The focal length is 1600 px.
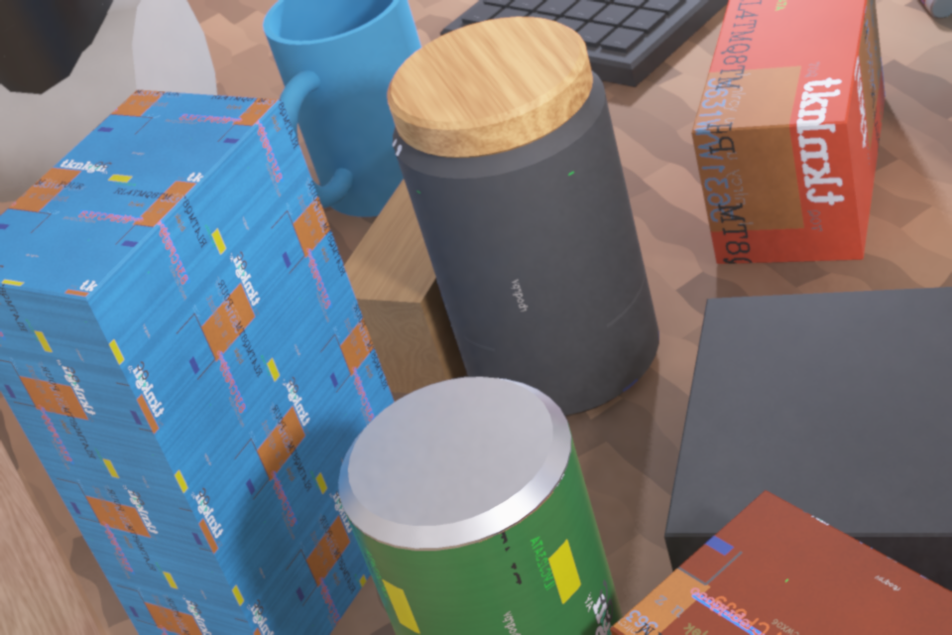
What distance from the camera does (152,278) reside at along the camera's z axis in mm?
461

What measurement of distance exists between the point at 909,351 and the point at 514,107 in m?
0.15

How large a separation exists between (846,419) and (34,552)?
131.3 cm

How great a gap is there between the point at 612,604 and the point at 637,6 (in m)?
0.44

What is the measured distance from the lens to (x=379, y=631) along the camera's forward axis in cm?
55.9

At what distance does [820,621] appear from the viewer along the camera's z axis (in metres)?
0.42

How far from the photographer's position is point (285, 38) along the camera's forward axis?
2.480 feet

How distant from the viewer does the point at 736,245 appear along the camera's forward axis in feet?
2.18

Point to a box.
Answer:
(791, 130)

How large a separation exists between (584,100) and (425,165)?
5.9cm

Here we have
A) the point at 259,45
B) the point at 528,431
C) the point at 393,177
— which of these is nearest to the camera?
the point at 528,431

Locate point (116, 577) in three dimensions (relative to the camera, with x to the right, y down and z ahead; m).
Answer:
(-0.123, 0.089, 0.546)

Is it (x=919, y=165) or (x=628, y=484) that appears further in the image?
(x=919, y=165)

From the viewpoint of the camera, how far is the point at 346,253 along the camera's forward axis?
0.75 metres

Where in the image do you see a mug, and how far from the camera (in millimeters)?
[343,91], 724 millimeters

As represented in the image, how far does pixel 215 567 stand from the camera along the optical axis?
1.661 feet

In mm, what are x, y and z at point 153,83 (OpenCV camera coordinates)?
(-136, -99, 676)

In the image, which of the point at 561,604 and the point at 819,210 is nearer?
the point at 561,604

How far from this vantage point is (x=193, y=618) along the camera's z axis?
538mm
